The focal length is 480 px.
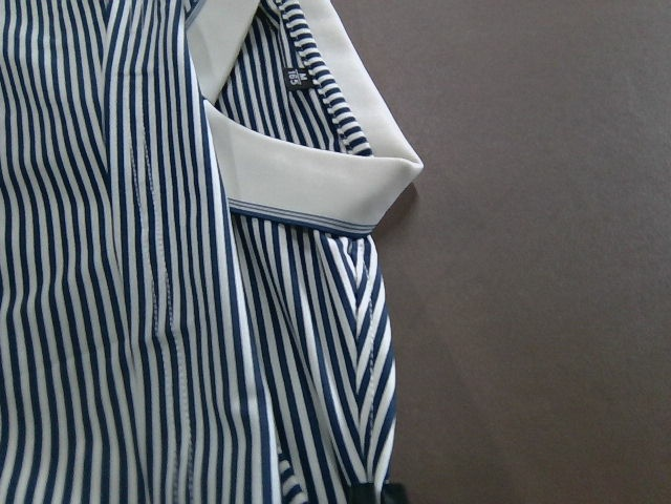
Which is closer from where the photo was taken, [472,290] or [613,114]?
[472,290]

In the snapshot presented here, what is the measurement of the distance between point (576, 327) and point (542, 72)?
13.7 centimetres

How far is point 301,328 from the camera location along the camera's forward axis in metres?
0.187

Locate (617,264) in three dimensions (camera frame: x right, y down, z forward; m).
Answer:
(0.123, 0.006, 0.212)

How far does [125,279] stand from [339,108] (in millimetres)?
123

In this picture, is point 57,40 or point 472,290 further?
point 57,40

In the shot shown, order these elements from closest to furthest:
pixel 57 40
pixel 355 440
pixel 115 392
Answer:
1. pixel 355 440
2. pixel 115 392
3. pixel 57 40

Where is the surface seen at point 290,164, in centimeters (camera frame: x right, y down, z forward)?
(-2.0, -3.8, 21.5)

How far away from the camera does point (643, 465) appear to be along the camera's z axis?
0.590 ft

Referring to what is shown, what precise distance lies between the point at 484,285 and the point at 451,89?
0.356 feet

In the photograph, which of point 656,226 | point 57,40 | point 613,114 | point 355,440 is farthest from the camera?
point 57,40

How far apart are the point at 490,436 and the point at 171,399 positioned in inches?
4.84

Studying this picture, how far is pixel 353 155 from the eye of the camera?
0.214 meters

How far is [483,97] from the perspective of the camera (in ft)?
0.825

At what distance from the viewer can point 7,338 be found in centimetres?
20.0

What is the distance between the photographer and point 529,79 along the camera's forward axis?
25.5 centimetres

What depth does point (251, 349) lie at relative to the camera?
0.183m

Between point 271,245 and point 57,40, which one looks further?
point 57,40

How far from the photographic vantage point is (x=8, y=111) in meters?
0.247

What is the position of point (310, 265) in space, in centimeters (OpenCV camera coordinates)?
(-1.1, 0.6, 19.8)

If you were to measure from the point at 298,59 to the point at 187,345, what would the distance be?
150mm

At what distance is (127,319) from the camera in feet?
0.655

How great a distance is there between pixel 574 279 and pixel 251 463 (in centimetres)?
15.2
